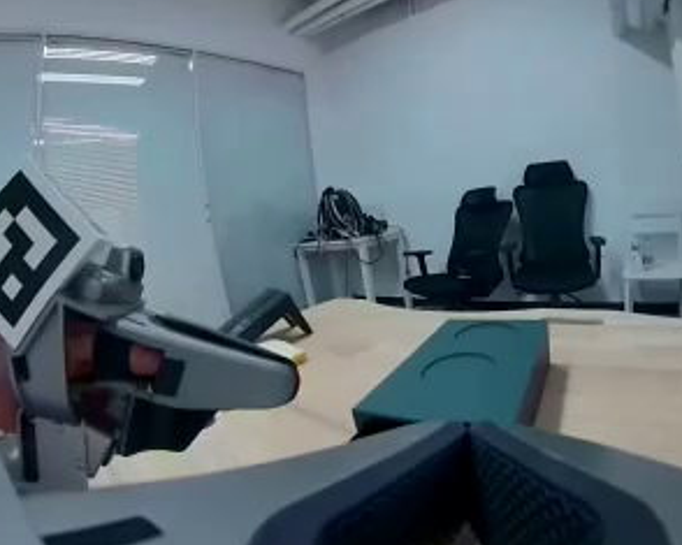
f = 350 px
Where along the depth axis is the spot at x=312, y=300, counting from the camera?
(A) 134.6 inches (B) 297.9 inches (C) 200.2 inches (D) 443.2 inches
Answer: (A) 134.6 inches
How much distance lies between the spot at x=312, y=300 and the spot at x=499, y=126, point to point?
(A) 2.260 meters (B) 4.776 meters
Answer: (A) 2.260 meters
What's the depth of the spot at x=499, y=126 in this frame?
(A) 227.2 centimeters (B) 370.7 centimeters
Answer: (A) 227.2 centimeters
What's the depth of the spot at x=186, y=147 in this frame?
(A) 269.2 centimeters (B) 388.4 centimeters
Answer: (A) 269.2 centimeters
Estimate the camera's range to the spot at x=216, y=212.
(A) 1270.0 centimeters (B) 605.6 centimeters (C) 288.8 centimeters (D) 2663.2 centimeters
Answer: (C) 288.8 centimeters
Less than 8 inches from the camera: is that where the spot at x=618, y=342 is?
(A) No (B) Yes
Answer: (A) No
